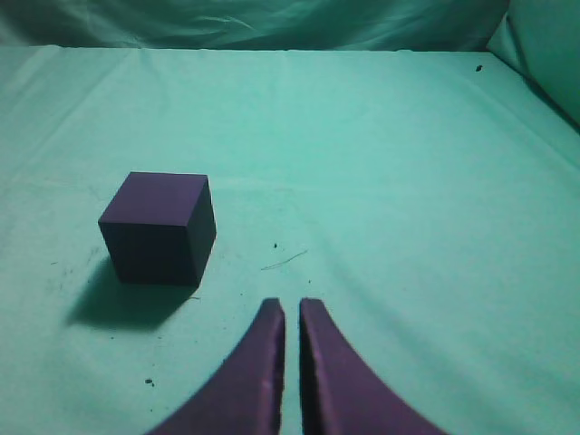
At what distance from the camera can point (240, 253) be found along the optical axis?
1.018 feet

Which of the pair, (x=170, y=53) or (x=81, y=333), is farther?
(x=170, y=53)

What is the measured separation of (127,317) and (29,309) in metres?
0.062

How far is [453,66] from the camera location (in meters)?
0.574

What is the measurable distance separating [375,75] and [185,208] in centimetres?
37.4

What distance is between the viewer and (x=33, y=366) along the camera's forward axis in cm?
24.4

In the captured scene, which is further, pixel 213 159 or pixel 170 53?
pixel 170 53

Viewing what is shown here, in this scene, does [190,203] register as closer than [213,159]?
Yes

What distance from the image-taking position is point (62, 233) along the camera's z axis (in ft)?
1.090

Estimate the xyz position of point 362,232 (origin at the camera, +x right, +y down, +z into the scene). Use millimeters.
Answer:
(52, 23, 324)

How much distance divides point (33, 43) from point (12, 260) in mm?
526

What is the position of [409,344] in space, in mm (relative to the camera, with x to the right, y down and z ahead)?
(65, 80, 249)

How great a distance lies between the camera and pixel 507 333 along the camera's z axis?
0.253 metres

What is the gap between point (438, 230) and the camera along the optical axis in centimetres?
32.4

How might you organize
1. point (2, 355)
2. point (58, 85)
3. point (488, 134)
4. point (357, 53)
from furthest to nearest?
1. point (357, 53)
2. point (58, 85)
3. point (488, 134)
4. point (2, 355)

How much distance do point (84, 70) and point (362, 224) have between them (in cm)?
46.1

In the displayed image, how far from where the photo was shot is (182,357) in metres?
0.247

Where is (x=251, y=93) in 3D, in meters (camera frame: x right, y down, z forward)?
(-0.047, -0.126, 0.520)

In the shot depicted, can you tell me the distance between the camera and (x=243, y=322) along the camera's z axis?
26.3 centimetres

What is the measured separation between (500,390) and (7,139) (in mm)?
478

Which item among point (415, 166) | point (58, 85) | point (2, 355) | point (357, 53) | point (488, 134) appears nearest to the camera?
point (2, 355)

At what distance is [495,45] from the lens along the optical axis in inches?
23.95

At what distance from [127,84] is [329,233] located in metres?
0.366
